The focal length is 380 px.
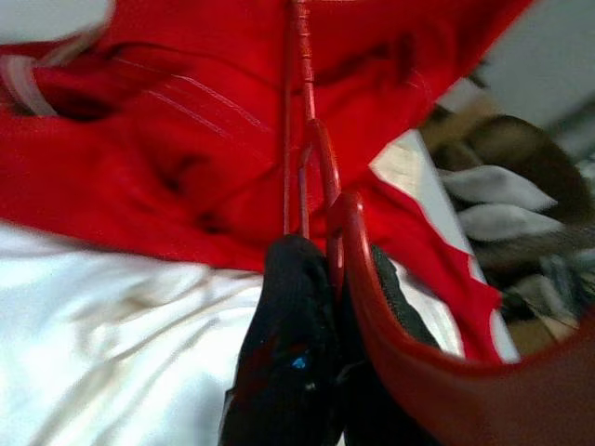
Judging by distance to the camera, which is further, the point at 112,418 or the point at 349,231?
the point at 112,418

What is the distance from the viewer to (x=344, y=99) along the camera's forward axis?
0.215 meters

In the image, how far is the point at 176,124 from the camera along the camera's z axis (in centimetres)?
21.5

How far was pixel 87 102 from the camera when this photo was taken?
247mm

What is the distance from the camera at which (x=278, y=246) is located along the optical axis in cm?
8.5

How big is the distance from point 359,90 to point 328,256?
0.157 metres

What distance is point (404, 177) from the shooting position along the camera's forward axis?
0.550m

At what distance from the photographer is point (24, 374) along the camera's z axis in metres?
0.149

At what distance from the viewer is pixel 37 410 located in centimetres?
14.9

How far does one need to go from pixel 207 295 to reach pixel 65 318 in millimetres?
67

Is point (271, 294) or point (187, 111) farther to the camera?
point (187, 111)

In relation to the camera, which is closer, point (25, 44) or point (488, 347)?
point (25, 44)

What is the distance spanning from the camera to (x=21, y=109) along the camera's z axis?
251 millimetres

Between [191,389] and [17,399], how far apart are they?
7.1 cm

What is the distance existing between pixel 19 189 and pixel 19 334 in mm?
83

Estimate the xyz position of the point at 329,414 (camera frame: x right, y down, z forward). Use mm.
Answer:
(6, 33, 63)

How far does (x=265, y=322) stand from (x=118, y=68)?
0.727ft

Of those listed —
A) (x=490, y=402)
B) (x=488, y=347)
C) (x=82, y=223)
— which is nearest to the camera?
(x=490, y=402)

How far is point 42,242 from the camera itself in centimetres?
19.0

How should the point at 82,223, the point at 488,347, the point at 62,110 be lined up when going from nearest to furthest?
the point at 82,223 → the point at 62,110 → the point at 488,347

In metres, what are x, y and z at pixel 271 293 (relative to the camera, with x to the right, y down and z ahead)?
(-0.005, 0.014, 0.071)

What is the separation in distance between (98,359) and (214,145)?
0.120 metres

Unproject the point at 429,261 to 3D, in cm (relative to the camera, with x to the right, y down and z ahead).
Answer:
(12.6, 4.1, 35.7)
